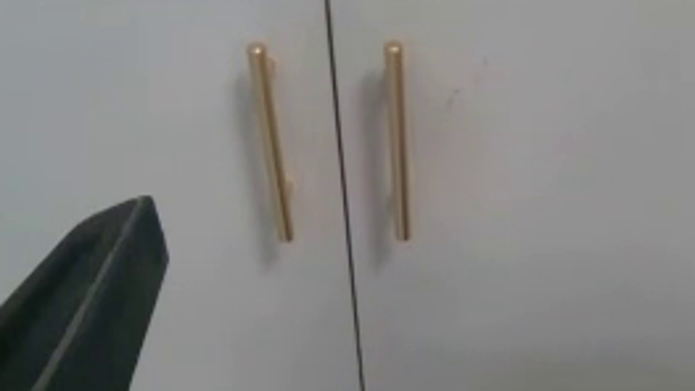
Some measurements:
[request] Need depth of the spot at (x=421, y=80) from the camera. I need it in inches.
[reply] 20.6
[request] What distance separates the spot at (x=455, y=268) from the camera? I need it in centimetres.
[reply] 62.0
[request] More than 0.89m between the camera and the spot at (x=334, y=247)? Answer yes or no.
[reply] No
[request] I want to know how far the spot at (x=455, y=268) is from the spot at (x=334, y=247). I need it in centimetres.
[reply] 9.0
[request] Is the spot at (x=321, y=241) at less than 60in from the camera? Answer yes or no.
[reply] Yes
